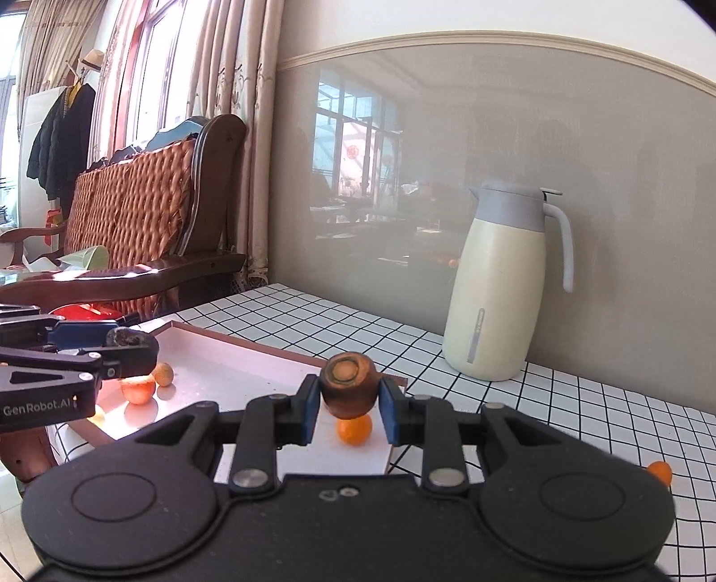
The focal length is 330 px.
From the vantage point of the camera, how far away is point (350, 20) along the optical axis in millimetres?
554

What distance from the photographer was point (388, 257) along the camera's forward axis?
2.092 ft

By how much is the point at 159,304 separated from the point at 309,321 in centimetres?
37.4

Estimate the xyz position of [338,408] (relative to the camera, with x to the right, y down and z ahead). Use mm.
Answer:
(-5, 44, 139)

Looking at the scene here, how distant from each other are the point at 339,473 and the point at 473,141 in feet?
1.73

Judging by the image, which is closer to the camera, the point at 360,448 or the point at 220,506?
the point at 220,506

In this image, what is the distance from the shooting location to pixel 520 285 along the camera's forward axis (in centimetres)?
39.2

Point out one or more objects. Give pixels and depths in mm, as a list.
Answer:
- orange fruit (354,430): 301 mm
- checked counter (581,403): 379 mm
- cream jug (503,291): 398 mm
- brown stub (349,383): 137 mm
- wooden chair (134,215): 805 mm

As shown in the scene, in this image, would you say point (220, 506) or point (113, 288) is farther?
point (113, 288)

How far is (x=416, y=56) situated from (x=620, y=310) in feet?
1.89

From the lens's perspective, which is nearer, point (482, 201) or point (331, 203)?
point (482, 201)

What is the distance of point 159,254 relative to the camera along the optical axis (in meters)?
0.68

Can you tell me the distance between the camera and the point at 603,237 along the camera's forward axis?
0.41 metres

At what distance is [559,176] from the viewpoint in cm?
42.7

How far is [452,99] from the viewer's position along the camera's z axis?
490 mm

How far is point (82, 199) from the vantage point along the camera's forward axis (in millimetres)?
1278

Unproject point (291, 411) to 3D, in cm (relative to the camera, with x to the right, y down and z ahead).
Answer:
(-1.8, 3.3, 9.8)

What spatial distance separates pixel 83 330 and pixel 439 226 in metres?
0.54
